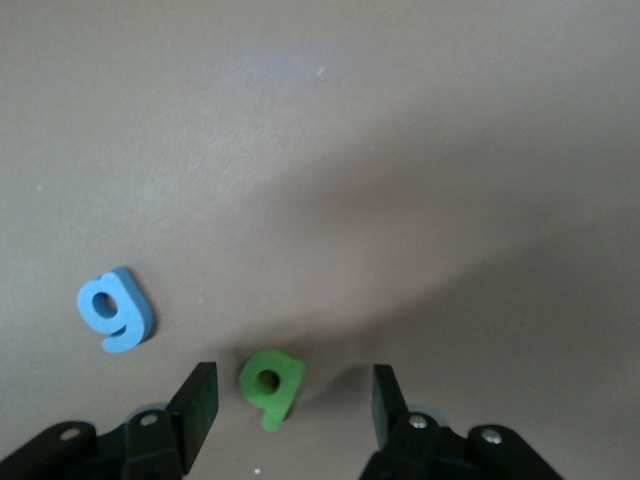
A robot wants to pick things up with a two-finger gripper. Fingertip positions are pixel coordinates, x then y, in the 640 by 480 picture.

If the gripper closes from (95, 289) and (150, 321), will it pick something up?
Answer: No

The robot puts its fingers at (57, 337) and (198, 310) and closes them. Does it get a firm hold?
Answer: Yes

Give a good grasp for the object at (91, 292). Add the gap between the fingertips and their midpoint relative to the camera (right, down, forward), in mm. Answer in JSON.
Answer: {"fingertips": [[81, 330], [164, 286]], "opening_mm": 46, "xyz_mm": [-87, 29, 167]}

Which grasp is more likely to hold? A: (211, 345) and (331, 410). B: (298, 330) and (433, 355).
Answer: A

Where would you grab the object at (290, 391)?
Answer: [[218, 362], [317, 404]]

